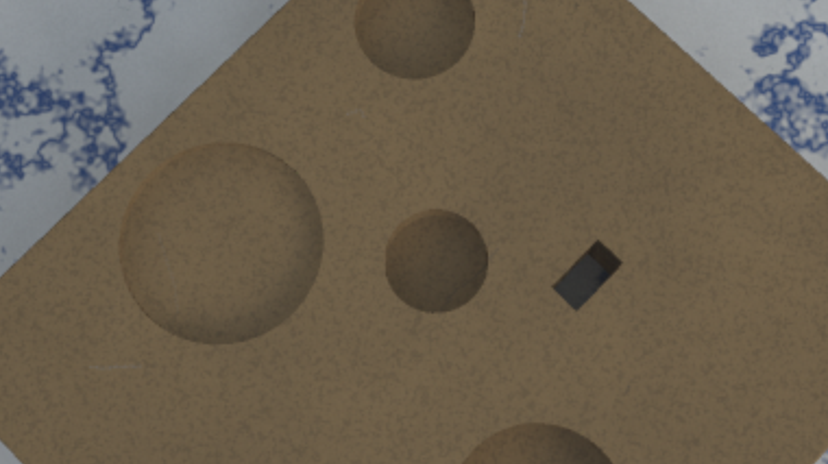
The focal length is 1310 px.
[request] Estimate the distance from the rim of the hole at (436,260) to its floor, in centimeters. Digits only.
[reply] 0.7
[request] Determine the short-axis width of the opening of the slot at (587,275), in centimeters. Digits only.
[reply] 0.6
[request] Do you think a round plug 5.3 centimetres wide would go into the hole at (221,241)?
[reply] no
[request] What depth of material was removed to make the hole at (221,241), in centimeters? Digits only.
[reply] 0.3
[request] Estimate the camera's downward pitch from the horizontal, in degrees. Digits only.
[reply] 81
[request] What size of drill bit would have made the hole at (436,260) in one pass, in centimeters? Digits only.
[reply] 1.9
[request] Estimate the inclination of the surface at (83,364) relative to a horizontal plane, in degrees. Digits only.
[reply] 0
